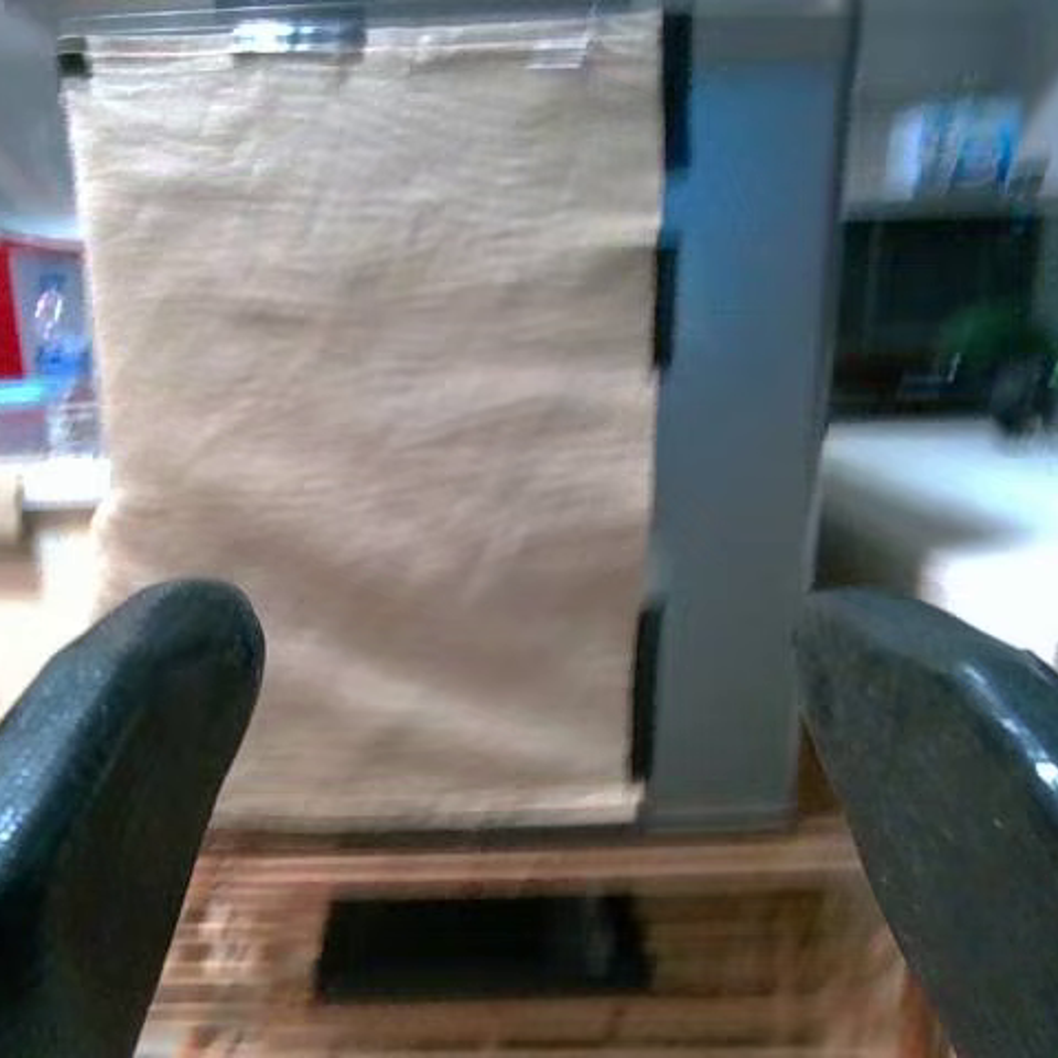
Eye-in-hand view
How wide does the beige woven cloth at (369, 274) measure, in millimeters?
313 millimeters.
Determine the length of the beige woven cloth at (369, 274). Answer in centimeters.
46.3 centimeters.
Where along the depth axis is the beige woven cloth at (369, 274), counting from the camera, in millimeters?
497 millimeters.
